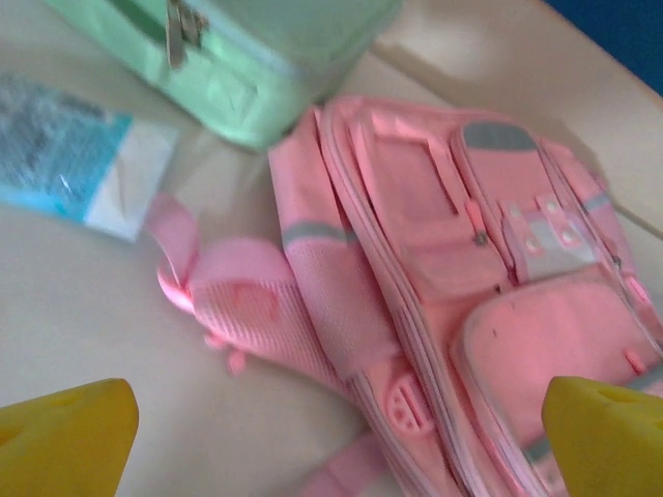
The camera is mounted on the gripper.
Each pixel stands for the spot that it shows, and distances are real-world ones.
A straight line from pixel (444, 117) to pixel (33, 27) would be 33.3 cm long.
The z-distance from the camera to pixel (33, 27) is 27.6 cm.
Between pixel (305, 213) and pixel (141, 427), the object deeper in the scene is pixel (305, 213).
The camera sees pixel (214, 93) at a depth of 27.8 cm.
